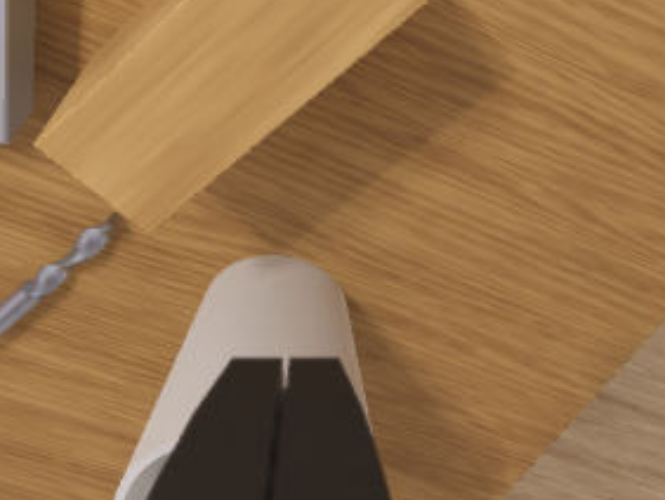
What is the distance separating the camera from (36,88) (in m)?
0.291

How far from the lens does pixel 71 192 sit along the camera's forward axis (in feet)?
1.042

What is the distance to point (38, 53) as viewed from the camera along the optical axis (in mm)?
282

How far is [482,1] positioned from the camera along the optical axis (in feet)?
0.878

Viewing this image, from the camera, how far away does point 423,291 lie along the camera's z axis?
34.5cm

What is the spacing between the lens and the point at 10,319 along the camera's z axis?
1.127 ft

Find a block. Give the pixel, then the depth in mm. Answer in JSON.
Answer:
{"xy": [239, 38], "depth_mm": 210}

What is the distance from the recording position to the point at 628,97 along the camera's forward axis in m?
0.289
